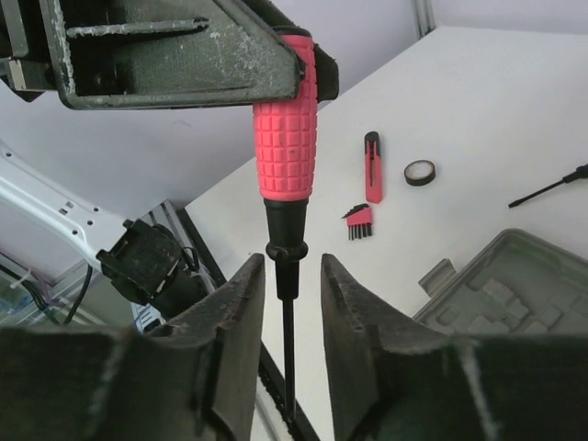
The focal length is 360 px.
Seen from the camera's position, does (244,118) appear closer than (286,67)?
No

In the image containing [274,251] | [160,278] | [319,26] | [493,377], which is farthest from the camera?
[319,26]

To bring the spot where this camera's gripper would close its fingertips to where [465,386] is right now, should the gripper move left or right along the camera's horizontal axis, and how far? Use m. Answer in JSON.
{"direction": "right", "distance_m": 0.017}

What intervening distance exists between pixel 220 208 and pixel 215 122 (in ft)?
0.63

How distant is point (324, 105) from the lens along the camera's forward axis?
764 millimetres

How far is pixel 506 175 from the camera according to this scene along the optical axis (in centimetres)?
45.2

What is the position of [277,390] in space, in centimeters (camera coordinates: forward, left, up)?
(38.5, 2.1, -18.3)

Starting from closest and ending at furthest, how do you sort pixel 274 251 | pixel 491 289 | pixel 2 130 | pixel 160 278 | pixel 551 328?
pixel 274 251 → pixel 551 328 → pixel 491 289 → pixel 160 278 → pixel 2 130

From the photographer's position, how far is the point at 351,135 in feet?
2.13

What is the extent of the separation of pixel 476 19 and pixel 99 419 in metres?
0.93

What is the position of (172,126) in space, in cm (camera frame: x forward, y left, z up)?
(69.4, 24.2, 18.2)

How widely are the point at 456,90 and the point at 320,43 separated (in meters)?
0.30

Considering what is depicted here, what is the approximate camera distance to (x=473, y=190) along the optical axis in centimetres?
45.7

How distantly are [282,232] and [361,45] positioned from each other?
2.622 ft

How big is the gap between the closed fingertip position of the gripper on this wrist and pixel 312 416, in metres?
0.27

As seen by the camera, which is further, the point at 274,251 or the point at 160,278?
the point at 160,278

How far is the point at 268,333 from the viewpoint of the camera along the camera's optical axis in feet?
1.43

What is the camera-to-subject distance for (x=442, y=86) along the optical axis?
64.3 cm

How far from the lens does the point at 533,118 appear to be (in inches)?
19.77

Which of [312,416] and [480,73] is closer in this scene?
[312,416]

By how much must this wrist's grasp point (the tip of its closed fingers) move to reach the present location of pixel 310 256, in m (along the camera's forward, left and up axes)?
(0.343, -0.020, -0.033)

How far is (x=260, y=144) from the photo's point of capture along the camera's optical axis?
0.12 metres

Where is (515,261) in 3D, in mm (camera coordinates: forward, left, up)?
(370, -228, -43)

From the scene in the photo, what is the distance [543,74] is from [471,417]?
688mm

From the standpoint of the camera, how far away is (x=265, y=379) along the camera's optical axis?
398 millimetres

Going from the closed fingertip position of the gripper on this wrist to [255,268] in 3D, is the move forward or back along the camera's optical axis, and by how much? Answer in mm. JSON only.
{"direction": "back", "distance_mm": 28}

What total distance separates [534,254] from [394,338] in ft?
1.22
